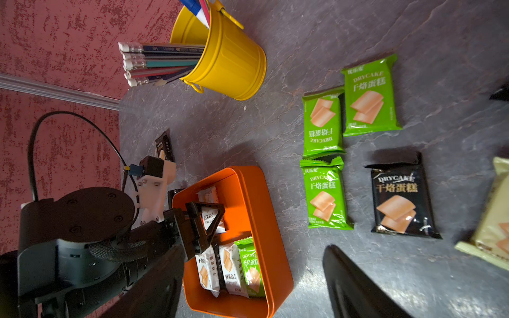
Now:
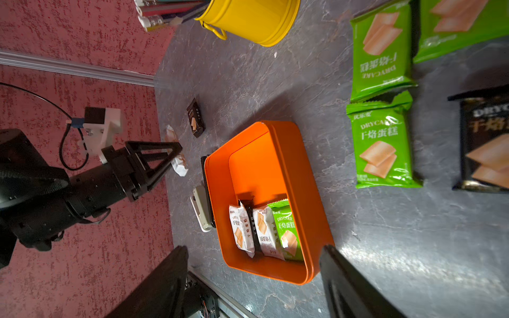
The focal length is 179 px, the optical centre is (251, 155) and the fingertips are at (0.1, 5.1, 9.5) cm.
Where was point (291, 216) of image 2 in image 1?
[255, 253]
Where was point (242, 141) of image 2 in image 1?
[212, 181]
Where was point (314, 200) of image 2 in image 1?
[275, 237]
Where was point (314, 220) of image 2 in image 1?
[275, 257]
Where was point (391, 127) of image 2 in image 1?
[331, 182]
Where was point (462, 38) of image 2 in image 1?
[369, 127]
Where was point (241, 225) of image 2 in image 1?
[207, 263]
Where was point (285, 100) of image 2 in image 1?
[252, 147]
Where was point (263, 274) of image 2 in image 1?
[227, 314]
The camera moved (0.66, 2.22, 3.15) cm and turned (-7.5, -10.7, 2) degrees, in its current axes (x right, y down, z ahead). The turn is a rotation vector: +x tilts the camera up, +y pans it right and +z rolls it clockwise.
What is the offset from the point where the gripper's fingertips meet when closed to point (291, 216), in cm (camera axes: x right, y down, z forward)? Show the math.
In image 1: (255, 253)
Lens distortion: small
With the camera's turn undone = (255, 253) rotated by (7.5, 10.7, -2) degrees = (291, 225)
Disparity in y = 225 - 216 = 9 px, too small to triangulate
Depth: about 24.9 cm
Right of the camera: about 5.6 cm
Down from the camera: about 7.9 cm
Offset = (right, down, depth) - fingertips = (5.6, 7.9, 24.9) - (0.1, 5.1, 9.5) = (5.5, 2.8, 15.4) cm
Between the fingers? no
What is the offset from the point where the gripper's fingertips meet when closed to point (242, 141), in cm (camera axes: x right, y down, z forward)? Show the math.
In image 1: (212, 181)
Lens distortion: small, but non-square pixels can throw off triangulation
Depth: about 29.5 cm
Right of the camera = (x - centre x) * depth / focal length = (242 - 251) * 29.5 / 179 = -1.5 cm
Down from the camera = (y - centre y) * depth / focal length = (141 - 155) * 29.5 / 179 = -2.3 cm
Offset = (right, down, depth) - fingertips = (-1.5, -2.3, 29.5) - (0.1, 5.1, 9.5) = (-1.6, -7.4, 20.0) cm
Between the fingers? no
